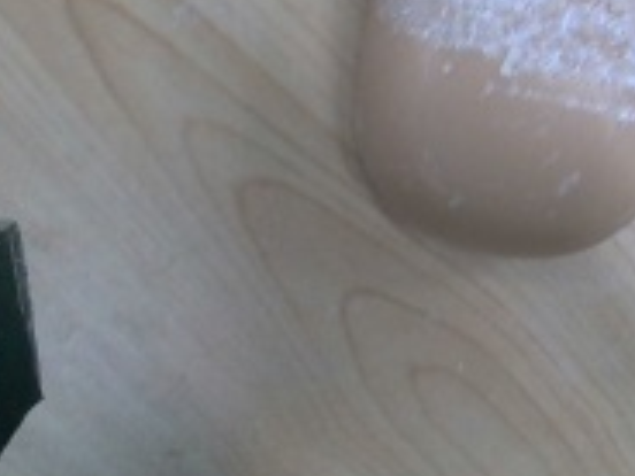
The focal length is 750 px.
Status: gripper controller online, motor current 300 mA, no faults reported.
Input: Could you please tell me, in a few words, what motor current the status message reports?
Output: 300 mA
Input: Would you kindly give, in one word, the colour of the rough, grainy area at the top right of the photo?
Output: White
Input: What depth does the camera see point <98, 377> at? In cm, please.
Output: 15.4 cm.
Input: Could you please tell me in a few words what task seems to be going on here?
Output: Possibly reaching for a rounded object
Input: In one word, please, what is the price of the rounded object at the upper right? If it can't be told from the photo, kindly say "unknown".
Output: Unknown
